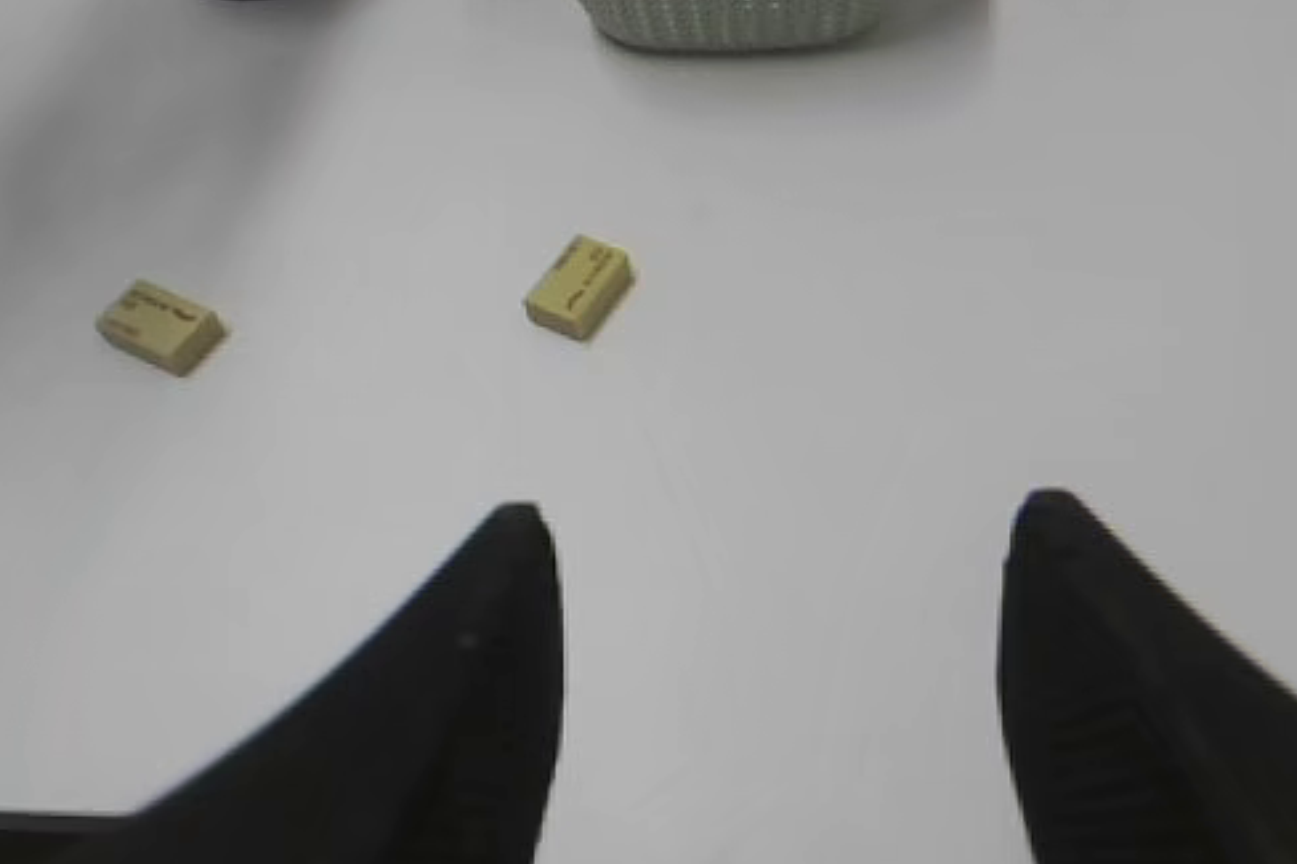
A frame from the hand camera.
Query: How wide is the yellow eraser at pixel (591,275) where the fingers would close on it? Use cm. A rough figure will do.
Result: Roughly 2 cm.
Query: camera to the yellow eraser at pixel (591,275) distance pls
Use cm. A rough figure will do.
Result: It's 41 cm away.
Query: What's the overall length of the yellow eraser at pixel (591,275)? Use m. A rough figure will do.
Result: I'd guess 0.03 m.
